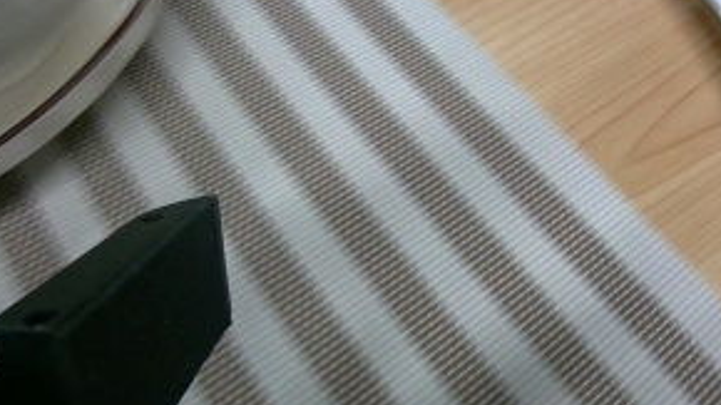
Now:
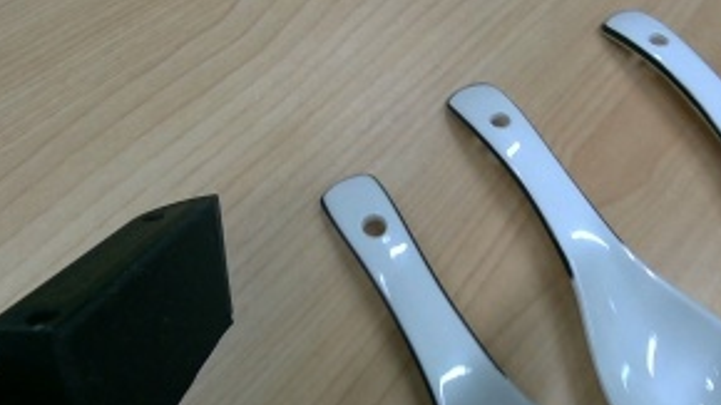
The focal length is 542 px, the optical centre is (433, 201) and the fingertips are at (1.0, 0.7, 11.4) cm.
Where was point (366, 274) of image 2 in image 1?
[705, 8]
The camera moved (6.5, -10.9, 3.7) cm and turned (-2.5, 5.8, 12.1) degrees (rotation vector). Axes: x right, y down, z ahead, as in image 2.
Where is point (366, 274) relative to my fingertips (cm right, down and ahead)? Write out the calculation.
Match in image 1: (705, 8)
Lens distortion: small
Corrected for the turn = (705, 8) rotated by (2.5, -5.8, -12.1) degrees = (597, -57)
Shift in y = -57 - 274 = -331 px
Pixels from centre = -57 - 201 = -258 px
Depth = (focal length * move down - pixels from centre * move ahead) / shift = (542 * (-10.9) - (-258) * 3.7) / (-331) = (-5907.8 - (-954.6)) / (-331) = -4953.2 / (-331) = 15.0 cm
Right of the camera = (x - centre x) * depth / focal length = (366 - 433) * 15.0 / 542 = -1.9 cm
Down from the camera = (y - centre y) * depth / focal length = (274 - 201) * 15.0 / 542 = 2.0 cm
From the fingertips = (right, down, depth) - fingertips = (-1.9, 2.0, 15.0) - (1.0, 0.7, 11.4) = (-2.9, 1.3, 3.6) cm
Would the fingertips close on that exact spot? no
